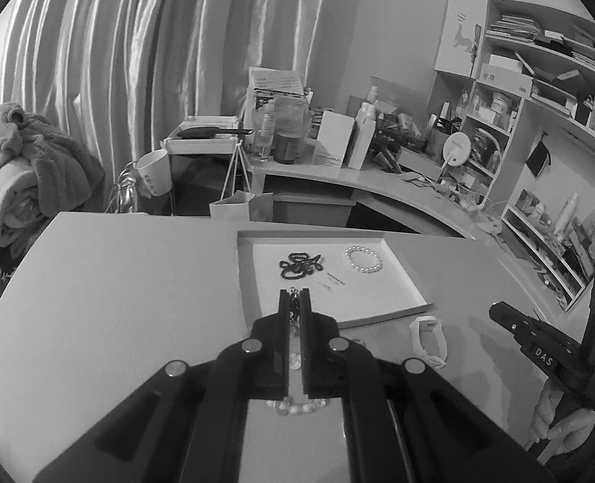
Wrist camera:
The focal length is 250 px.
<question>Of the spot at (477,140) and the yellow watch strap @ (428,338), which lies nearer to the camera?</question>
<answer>the yellow watch strap @ (428,338)</answer>
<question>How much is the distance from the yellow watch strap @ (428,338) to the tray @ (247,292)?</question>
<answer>29.0 cm</answer>
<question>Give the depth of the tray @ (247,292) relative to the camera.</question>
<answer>34.1 cm</answer>
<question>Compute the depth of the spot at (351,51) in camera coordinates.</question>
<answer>84.9 cm</answer>
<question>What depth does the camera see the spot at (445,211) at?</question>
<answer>78.4 cm</answer>
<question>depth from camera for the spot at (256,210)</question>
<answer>74.6 cm</answer>
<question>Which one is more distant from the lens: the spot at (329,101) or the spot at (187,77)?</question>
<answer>the spot at (329,101)</answer>
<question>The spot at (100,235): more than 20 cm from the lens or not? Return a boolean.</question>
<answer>true</answer>
